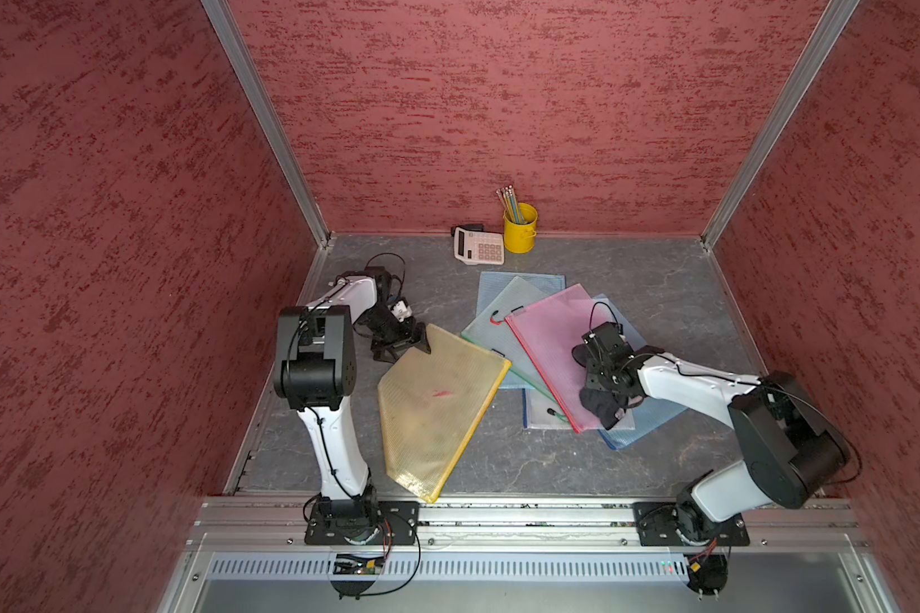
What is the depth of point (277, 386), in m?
0.54
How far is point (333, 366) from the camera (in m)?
0.55
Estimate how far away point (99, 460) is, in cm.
57.0
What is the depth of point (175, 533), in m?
0.71
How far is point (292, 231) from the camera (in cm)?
111.3
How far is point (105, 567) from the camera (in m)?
0.58
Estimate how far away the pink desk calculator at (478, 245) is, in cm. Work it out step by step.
Edge pixels: (453, 245), (503, 245)
True size: about 15.0 cm
Size in pixels = 503 - 453 = 50 px
Focal length: about 410 px
Depth = focal length * true size / size in pixels = 410 * 15.0 / 50 = 123.0 cm
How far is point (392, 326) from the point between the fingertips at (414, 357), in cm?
13.5
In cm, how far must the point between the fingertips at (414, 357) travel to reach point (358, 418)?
17.5
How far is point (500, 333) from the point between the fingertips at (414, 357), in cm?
21.6
